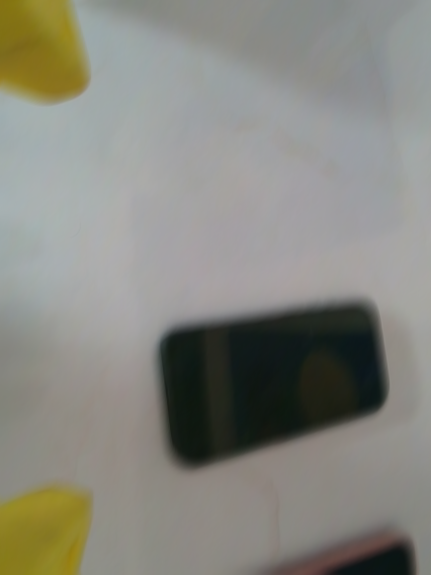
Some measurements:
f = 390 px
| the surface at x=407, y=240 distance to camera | 0.299 m |
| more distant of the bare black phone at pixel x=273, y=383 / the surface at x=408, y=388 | the surface at x=408, y=388 |
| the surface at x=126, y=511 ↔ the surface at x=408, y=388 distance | 0.211 m |
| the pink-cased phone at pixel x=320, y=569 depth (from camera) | 0.226 m |
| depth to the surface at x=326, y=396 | 0.241 m |
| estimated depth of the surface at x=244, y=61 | 0.252 m |
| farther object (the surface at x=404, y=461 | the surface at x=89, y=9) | the surface at x=404, y=461 |
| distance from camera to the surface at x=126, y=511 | 0.194 m |
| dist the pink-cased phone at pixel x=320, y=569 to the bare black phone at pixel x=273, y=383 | 0.112 m |
